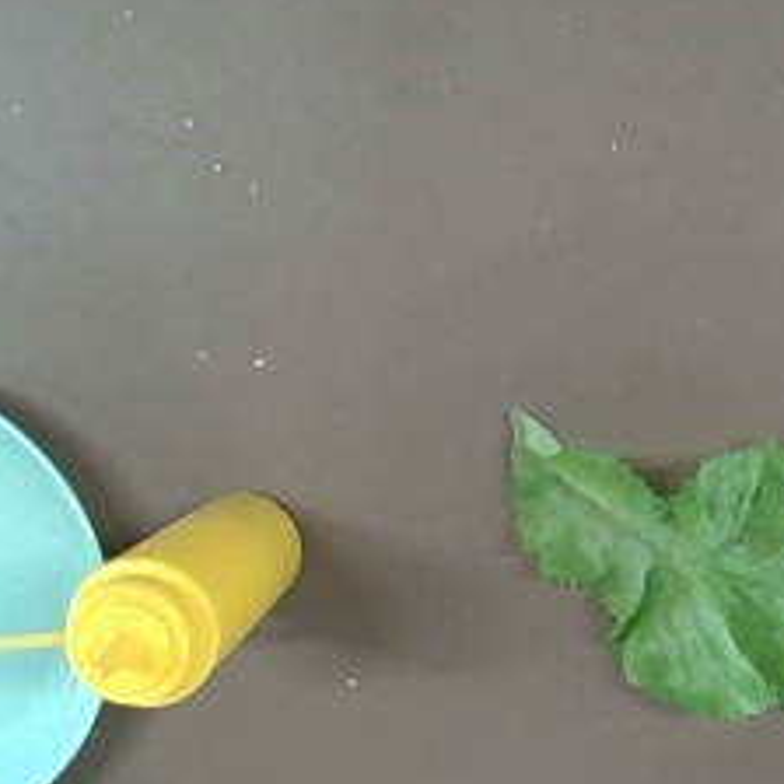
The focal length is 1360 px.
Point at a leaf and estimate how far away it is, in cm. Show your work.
Location: (740, 582)
Opposite edges: (678, 705), (705, 465)
Apparent span = sqrt((705 - 678)**2 + (705 - 465)**2) = 242 px
Actual span ~ 9.6 cm
Distance from the camera = focal length * actual span / apparent span = 1360 * 9.6 / 242 = 54.0 cm
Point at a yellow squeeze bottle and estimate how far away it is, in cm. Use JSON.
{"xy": [180, 600], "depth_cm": 40.8}
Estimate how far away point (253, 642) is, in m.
0.562
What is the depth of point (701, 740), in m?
0.565
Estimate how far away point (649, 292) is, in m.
0.534
